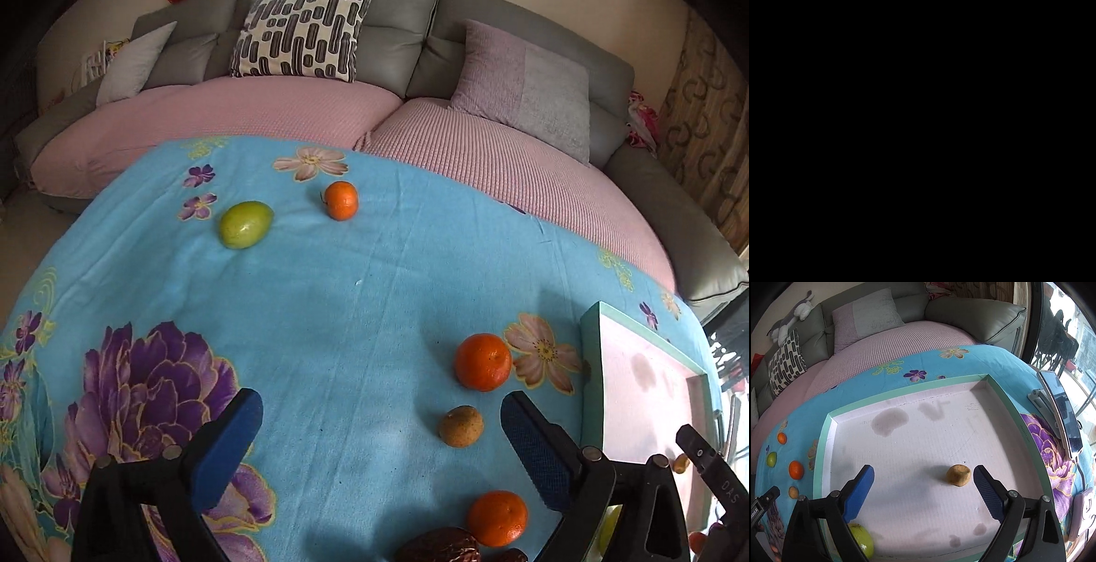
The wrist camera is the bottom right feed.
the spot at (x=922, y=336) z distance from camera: 384 mm
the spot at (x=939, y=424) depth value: 185 mm
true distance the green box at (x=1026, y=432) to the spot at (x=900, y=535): 199 mm
